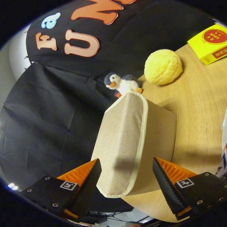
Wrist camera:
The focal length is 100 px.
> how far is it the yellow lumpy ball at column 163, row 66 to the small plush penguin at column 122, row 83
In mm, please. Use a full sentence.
The actual distance between the yellow lumpy ball at column 163, row 66 and the small plush penguin at column 122, row 83 is close to 283 mm.
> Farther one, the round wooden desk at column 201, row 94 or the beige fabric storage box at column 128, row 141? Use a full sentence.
Between the round wooden desk at column 201, row 94 and the beige fabric storage box at column 128, row 141, the greater distance from the camera belongs to the round wooden desk.
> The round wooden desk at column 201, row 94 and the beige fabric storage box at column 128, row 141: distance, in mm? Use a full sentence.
As the crow flies, the round wooden desk at column 201, row 94 to the beige fabric storage box at column 128, row 141 is 248 mm.
